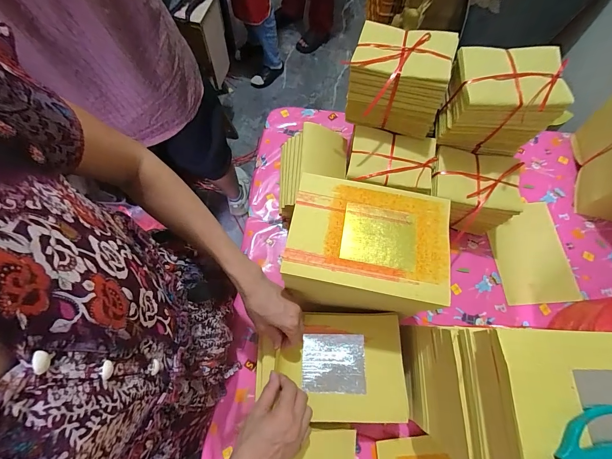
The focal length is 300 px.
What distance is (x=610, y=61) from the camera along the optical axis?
151.1 cm

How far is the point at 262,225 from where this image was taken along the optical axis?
0.668m

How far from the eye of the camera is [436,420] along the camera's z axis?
44.1cm

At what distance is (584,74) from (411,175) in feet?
5.908

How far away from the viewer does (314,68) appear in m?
1.780

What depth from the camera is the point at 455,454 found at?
37.5 centimetres

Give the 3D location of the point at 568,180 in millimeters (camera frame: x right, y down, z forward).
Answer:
(628, -117, 715)

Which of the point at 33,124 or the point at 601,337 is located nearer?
the point at 33,124

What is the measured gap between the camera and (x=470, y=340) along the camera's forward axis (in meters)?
0.344

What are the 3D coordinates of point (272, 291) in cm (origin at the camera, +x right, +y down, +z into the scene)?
(-4.8, 9.0, 43.2)

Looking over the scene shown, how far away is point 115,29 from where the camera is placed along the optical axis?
591 mm

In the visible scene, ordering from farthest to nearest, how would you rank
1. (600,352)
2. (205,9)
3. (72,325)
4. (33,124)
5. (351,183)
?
(205,9) > (351,183) > (600,352) > (33,124) > (72,325)

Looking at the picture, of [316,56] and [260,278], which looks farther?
[316,56]

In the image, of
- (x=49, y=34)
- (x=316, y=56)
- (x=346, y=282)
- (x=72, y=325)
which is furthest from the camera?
(x=316, y=56)

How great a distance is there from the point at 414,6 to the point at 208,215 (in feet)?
4.517

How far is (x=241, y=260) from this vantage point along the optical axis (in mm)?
426

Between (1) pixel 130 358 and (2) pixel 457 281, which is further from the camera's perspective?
(2) pixel 457 281

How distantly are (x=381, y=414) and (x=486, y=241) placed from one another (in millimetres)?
430

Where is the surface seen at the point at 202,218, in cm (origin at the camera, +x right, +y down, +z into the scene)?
(-14.0, -1.4, 40.5)

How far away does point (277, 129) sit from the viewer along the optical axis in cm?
75.2

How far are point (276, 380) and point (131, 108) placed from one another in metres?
0.712

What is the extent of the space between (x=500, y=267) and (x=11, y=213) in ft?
2.542

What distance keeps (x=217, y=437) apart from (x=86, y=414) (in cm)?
39.9
